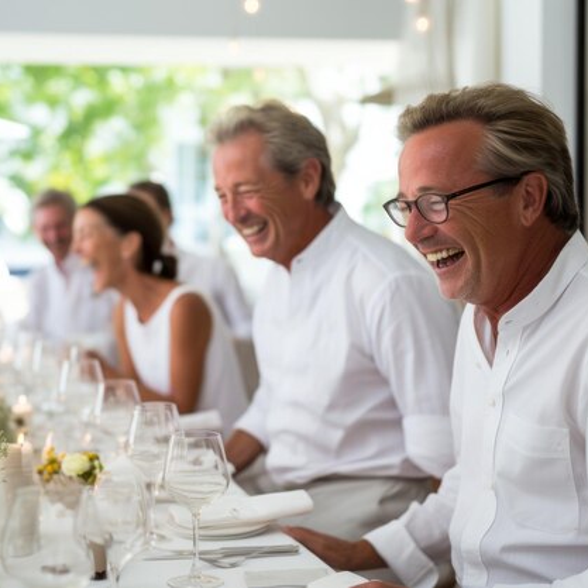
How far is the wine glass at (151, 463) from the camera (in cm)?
215.8
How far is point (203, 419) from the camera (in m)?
3.096
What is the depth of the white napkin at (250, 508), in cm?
209.8
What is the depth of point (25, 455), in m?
2.045
